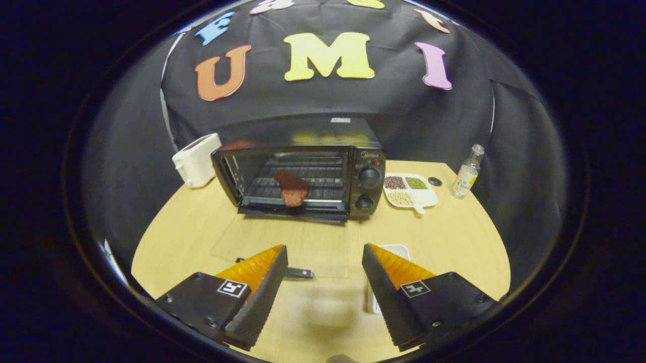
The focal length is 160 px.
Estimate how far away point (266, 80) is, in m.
0.500
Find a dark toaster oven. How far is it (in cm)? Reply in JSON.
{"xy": [324, 147], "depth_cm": 25.7}
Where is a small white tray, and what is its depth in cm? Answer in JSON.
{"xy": [422, 195], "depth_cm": 40.1}
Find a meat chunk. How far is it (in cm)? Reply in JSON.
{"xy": [292, 184], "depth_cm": 37.3}
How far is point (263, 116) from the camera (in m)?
0.595
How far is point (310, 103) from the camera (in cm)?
57.4
